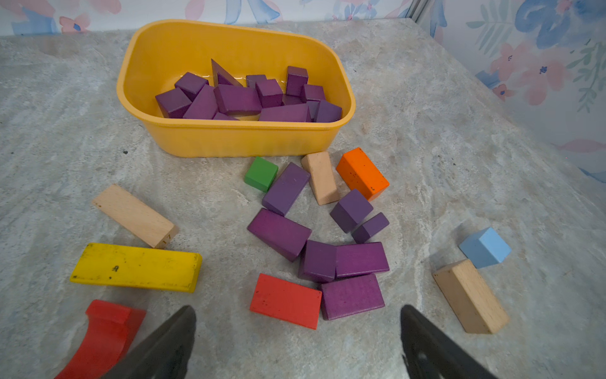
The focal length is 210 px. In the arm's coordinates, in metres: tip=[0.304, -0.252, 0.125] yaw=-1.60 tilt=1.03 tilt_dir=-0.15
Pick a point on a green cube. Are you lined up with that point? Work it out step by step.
Green cube: at (261, 174)
Where the gripper would land if lowered vertically: (277, 321)
Gap right in the picture ~ -0.026 m
Gap up in the picture ~ 0.136 m
Picture right, in the arm's axes = (cos(yaw), sin(yaw)) = (cos(-1.60), sin(-1.60)) = (-0.029, -1.000)
Picture up, in the arm's axes = (-sin(yaw), cos(yaw)) = (1.000, -0.029)
Move = gap right * picture right + gap up * picture up = -0.026 * (-0.029, -1.000) + 0.136 * (1.000, -0.029) = (0.137, 0.022) m
Target = tip + move = (0.304, -0.252) + (0.137, 0.022) = (0.441, -0.230) m
Length of the move = sqrt(0.137**2 + 0.022**2) = 0.139 m
Lined up (within 0.02 m)? 0.139 >= 0.02, so no
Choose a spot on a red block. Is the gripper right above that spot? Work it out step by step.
Red block: at (285, 300)
Where the gripper would land if lowered vertically: (277, 321)
Gap right in the picture ~ 0.006 m
Gap up in the picture ~ 0.015 m
Picture right, in the arm's axes = (cos(yaw), sin(yaw)) = (cos(-1.60), sin(-1.60)) = (-0.029, -1.000)
Picture up, in the arm's axes = (-sin(yaw), cos(yaw)) = (1.000, -0.029)
Move = gap right * picture right + gap up * picture up = 0.006 * (-0.029, -1.000) + 0.015 * (1.000, -0.029) = (0.015, -0.006) m
Target = tip + move = (0.304, -0.252) + (0.015, -0.006) = (0.319, -0.258) m
Length of the move = sqrt(0.015**2 + (-0.006)**2) = 0.016 m
Lined up (within 0.02 m)? 0.016 < 0.02, so yes
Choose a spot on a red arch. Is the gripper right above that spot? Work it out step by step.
Red arch: at (105, 331)
Where the gripper would land if lowered vertically: (277, 321)
Gap right in the picture ~ -0.125 m
Gap up in the picture ~ -0.006 m
Picture right, in the arm's axes = (cos(yaw), sin(yaw)) = (cos(-1.60), sin(-1.60)) = (-0.029, -1.000)
Picture up, in the arm's axes = (-sin(yaw), cos(yaw)) = (1.000, -0.029)
Move = gap right * picture right + gap up * picture up = -0.125 * (-0.029, -1.000) + (-0.006) * (1.000, -0.029) = (-0.002, 0.125) m
Target = tip + move = (0.304, -0.252) + (-0.002, 0.125) = (0.302, -0.127) m
Length of the move = sqrt((-0.002)**2 + 0.125**2) = 0.125 m
Lined up (within 0.02 m)? 0.125 >= 0.02, so no
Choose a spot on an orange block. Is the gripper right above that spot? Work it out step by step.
Orange block: at (362, 174)
Where the gripper would land if lowered vertically: (277, 321)
Gap right in the picture ~ 0.092 m
Gap up in the picture ~ 0.141 m
Picture right, in the arm's axes = (cos(yaw), sin(yaw)) = (cos(-1.60), sin(-1.60)) = (-0.029, -1.000)
Picture up, in the arm's axes = (-sin(yaw), cos(yaw)) = (1.000, -0.029)
Move = gap right * picture right + gap up * picture up = 0.092 * (-0.029, -1.000) + 0.141 * (1.000, -0.029) = (0.138, -0.096) m
Target = tip + move = (0.304, -0.252) + (0.138, -0.096) = (0.442, -0.348) m
Length of the move = sqrt(0.138**2 + (-0.096)**2) = 0.168 m
Lined up (within 0.02 m)? 0.168 >= 0.02, so no
